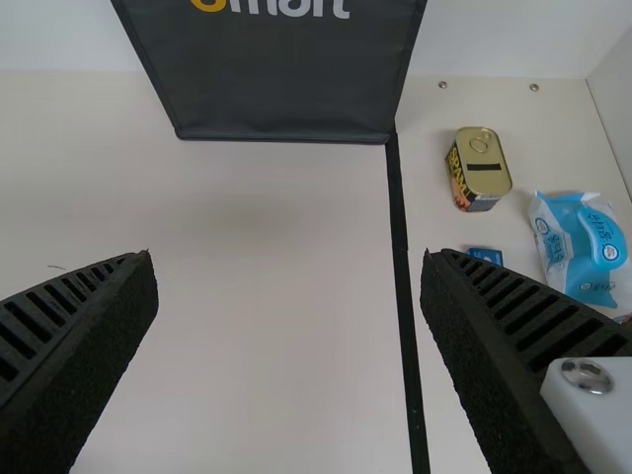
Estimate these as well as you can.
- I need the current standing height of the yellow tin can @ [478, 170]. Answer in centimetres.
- Roughly 4.4cm
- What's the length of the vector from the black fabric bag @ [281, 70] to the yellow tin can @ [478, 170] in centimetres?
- Roughly 26.1cm
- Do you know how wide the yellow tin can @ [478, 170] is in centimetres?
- Roughly 6.7cm
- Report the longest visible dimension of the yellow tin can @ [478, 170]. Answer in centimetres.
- Roughly 11.0cm
